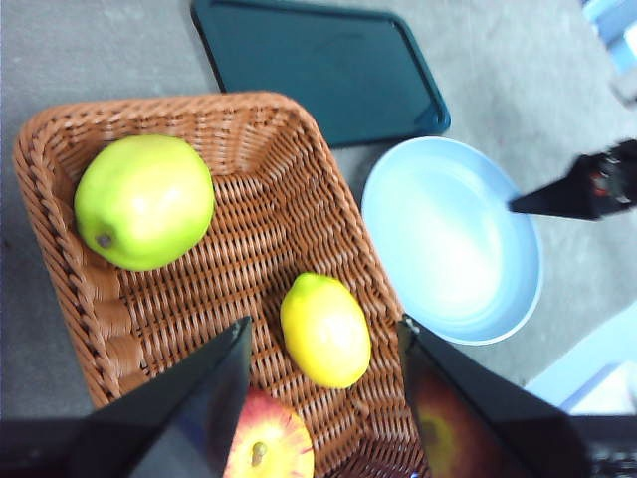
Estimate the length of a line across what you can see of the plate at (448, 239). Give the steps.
Actual size ≈ 21.2 cm
Edge pixels: (407, 141), (504, 339)
Apparent size = √((504 - 407)² + (339 - 141)²) = 220 px
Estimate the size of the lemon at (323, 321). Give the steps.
Actual size ≈ 7.5 cm
Edge pixels: (314, 273), (337, 388)
Apparent size = √((337 - 314)² + (388 - 273)²) = 117 px
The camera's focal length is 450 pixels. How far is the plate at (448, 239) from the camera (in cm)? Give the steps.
Depth = focal length × actual size / apparent size = 450 × 21.2 / 220 = 43.4 cm
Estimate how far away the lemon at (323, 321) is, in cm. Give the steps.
Depth = focal length × actual size / apparent size = 450 × 7.5 / 117 = 28.8 cm
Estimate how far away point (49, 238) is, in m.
0.227
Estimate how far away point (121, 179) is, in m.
0.239
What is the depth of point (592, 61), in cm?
81.8
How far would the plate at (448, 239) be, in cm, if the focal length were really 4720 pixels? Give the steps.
Depth = focal length × actual size / apparent size = 4720 × 21.2 / 220 = 454.8 cm
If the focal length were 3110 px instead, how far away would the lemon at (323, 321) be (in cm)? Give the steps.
Depth = focal length × actual size / apparent size = 3110 × 7.5 / 117 = 199.4 cm
